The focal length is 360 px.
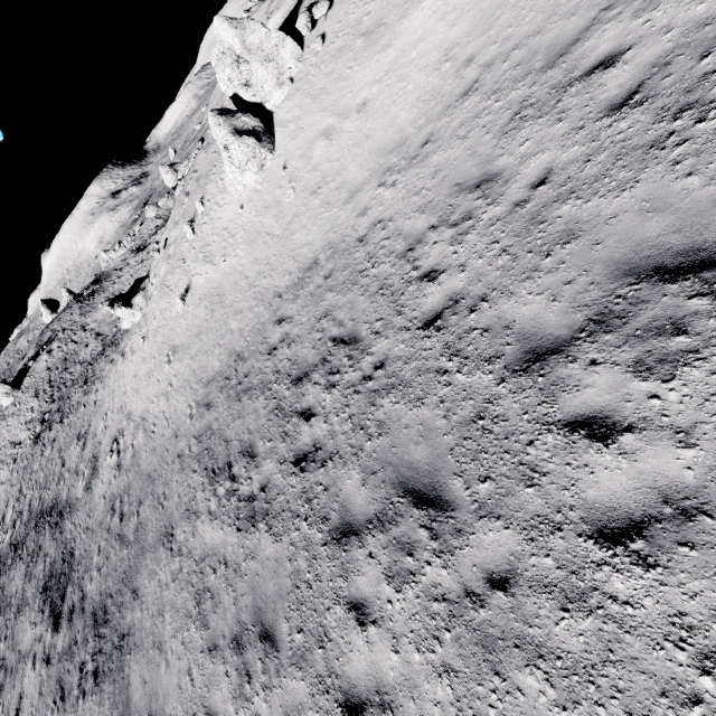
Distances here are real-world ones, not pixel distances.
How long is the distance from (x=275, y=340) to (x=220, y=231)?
8436 millimetres

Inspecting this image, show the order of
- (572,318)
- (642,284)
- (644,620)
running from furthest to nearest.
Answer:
(572,318), (642,284), (644,620)

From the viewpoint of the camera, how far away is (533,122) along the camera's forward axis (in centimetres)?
640

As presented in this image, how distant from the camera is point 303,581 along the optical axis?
6.35 m

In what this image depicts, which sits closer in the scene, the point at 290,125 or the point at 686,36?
the point at 686,36

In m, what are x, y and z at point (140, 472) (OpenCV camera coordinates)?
(-8.74, 4.60, 14.38)

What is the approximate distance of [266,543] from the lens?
752 centimetres

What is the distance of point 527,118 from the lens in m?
6.54

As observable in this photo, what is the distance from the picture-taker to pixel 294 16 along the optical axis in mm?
16484

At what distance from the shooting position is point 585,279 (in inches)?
183

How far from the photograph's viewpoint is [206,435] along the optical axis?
38.4 feet

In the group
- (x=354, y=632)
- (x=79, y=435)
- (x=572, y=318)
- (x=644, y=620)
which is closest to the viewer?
(x=644, y=620)

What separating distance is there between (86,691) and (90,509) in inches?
335

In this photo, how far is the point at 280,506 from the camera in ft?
25.3

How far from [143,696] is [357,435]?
8305 mm

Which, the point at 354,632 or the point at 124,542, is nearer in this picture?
the point at 354,632

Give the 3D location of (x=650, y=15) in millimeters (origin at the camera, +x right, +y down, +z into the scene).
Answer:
(4373, -5126, 5352)

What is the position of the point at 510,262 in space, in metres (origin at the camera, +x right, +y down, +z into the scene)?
(2.44, -1.53, 5.72)

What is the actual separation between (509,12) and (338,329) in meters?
8.10

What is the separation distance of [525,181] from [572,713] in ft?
22.5

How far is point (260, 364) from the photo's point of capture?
11.1 meters

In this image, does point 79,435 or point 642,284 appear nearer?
point 642,284

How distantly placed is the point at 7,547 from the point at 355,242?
3248 centimetres
